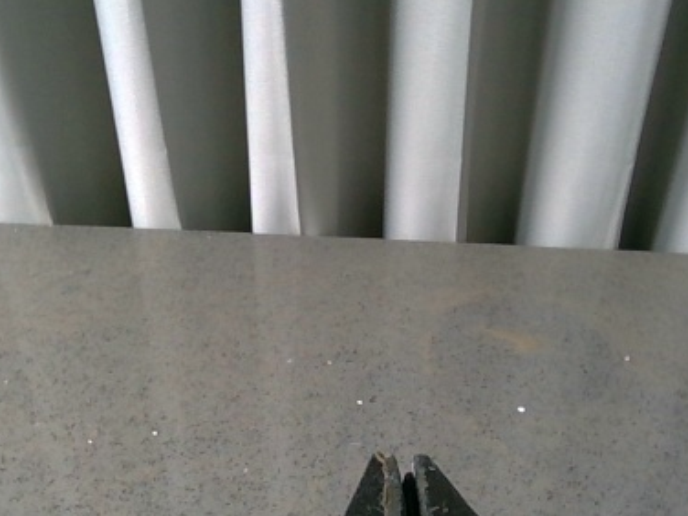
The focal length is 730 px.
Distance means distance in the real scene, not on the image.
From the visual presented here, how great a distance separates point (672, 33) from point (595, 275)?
208mm

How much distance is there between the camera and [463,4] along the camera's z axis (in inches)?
23.29

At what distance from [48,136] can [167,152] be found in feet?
0.386

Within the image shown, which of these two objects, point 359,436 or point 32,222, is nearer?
point 359,436

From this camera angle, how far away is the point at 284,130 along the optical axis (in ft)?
2.128

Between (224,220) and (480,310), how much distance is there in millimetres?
280

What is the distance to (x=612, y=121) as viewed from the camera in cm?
63.7

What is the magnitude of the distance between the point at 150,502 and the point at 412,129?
0.398 m

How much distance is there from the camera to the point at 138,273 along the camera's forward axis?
2.128 feet

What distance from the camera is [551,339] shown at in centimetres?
56.6

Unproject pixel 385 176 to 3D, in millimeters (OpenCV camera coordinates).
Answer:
(39, -77, 710)

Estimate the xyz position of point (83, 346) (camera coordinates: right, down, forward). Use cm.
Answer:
(-19.7, 6.7, 54.3)

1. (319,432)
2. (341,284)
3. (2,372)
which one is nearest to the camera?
(319,432)

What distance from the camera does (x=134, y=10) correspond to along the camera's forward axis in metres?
0.605

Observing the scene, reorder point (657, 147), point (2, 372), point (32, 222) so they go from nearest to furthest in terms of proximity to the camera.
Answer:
1. point (2, 372)
2. point (657, 147)
3. point (32, 222)

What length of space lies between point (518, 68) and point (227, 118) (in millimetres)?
264

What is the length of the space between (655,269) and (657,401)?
209 mm

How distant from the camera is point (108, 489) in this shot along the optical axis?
16.20 inches

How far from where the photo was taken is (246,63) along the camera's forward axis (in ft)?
2.068

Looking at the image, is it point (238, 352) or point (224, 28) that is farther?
point (224, 28)

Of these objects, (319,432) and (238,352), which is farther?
(238,352)

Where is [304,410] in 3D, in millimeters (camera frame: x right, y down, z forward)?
(-26, 102, 481)

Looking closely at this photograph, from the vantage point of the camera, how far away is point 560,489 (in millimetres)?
421
